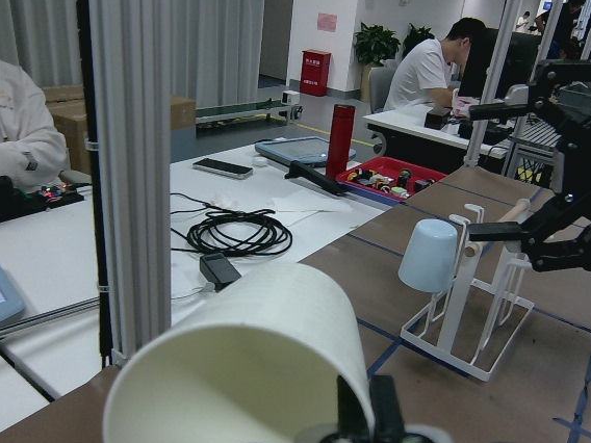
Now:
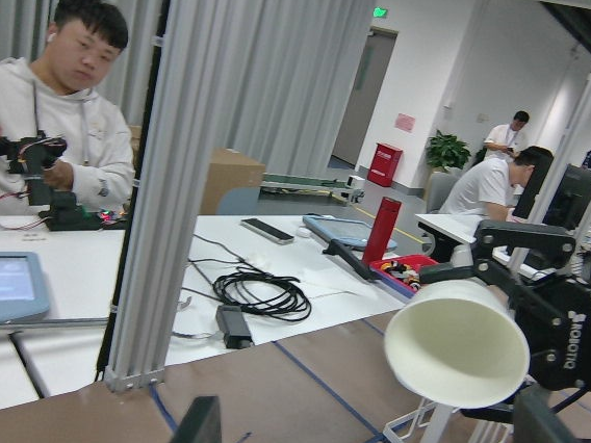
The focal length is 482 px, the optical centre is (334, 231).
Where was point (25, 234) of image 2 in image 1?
out of view
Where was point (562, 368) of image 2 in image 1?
moved
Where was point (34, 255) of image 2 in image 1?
out of view
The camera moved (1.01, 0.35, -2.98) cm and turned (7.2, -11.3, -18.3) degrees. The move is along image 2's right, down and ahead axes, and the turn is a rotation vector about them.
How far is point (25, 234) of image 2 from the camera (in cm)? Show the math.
Same point in image 1: out of view, so can't triangulate
Estimated depth ≈ 84.4 cm
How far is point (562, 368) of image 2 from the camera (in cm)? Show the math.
Same point in image 1: it moved, so can't triangulate
Estimated depth ≈ 33.3 cm
